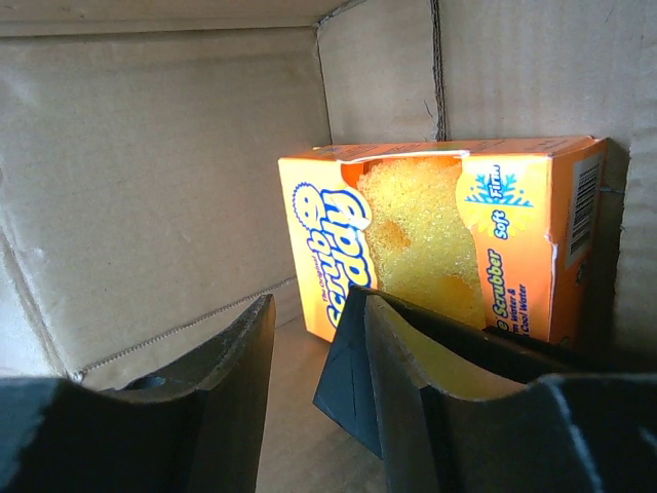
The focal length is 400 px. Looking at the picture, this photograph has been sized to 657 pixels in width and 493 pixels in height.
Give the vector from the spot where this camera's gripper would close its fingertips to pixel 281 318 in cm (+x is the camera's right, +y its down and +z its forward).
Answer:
(-2.7, 2.6, 11.4)

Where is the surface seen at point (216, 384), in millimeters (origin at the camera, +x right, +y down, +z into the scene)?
(-20, 24, 71)

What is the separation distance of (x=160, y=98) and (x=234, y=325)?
0.14 metres

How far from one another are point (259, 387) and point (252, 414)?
0.01 m

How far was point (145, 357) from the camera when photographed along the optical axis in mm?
226

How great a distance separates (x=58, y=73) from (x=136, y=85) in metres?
0.03

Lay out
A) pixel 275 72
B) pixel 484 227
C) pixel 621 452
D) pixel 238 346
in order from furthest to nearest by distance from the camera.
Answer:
pixel 275 72 > pixel 484 227 > pixel 238 346 > pixel 621 452

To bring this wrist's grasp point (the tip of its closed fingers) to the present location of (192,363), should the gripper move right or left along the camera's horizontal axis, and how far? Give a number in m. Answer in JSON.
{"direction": "left", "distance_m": 0.027}

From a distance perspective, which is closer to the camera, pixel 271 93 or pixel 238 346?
pixel 238 346

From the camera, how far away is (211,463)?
6.6 cm

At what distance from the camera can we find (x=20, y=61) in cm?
17.2

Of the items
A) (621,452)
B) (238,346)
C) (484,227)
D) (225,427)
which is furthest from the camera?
(484,227)

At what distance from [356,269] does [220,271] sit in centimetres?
9.0

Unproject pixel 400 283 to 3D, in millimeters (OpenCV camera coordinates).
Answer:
(32, 16, 174)

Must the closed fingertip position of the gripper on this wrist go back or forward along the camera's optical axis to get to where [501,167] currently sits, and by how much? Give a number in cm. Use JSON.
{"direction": "back", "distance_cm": 2.1}

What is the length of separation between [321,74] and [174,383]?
0.21 metres

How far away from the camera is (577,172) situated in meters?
0.12

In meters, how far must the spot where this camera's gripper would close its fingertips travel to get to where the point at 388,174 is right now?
0.06

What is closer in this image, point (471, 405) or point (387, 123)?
point (471, 405)

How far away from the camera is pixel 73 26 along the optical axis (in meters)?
0.18

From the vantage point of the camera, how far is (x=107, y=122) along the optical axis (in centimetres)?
19.2

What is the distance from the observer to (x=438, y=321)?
0.13m

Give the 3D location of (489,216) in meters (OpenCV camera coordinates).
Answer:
(0.055, -0.011, 0.136)

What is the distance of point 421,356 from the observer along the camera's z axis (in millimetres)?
89

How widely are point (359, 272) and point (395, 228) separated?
0.108 feet

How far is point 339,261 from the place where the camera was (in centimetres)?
19.9
